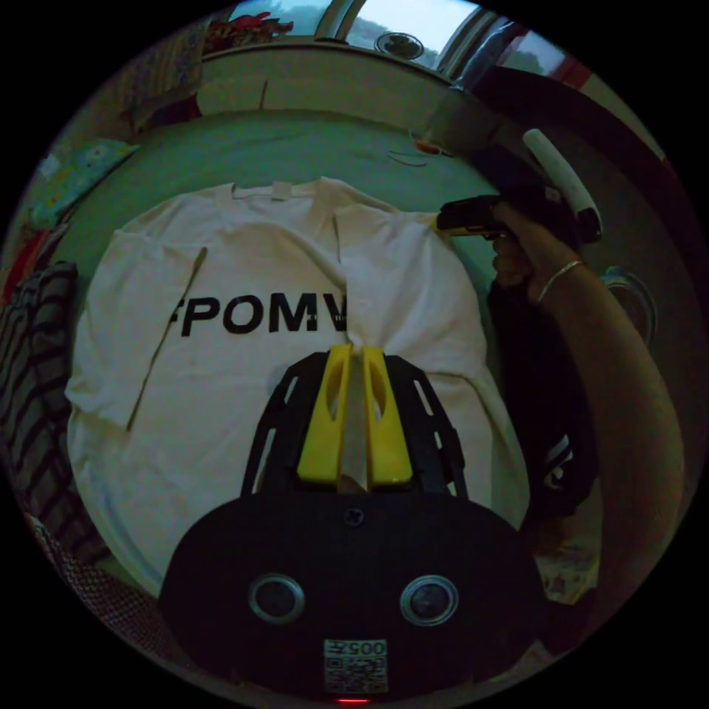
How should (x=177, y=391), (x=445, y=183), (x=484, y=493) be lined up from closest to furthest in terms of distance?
(x=177, y=391), (x=484, y=493), (x=445, y=183)

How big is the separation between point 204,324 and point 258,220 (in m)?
0.197

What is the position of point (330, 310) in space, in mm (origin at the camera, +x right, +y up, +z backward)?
(-35, 65, -256)

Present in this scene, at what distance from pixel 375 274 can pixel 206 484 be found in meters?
0.335

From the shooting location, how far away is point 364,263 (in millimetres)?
277

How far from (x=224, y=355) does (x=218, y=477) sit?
0.452 ft

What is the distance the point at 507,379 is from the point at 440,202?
504 millimetres

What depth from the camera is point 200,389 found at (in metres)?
0.193

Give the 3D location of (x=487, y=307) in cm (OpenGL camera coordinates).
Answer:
(24.7, 10.3, -34.2)

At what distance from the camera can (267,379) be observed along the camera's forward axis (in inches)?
8.55

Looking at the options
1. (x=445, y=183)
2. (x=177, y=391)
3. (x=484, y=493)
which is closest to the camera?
(x=177, y=391)

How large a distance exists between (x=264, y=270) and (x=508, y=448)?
0.438m

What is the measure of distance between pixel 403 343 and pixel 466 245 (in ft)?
1.114

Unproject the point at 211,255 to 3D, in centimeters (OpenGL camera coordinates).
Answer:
(-21.4, 15.5, -23.3)

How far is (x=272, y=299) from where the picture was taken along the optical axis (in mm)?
242

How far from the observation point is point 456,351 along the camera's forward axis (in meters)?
0.266

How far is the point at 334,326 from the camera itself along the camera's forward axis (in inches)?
9.93

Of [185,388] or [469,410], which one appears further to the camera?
[469,410]

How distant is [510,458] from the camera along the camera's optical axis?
251mm

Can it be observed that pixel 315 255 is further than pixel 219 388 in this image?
Yes

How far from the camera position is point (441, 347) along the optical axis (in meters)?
0.262

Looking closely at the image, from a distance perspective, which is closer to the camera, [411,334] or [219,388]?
[219,388]

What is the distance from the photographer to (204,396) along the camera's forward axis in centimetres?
19.2
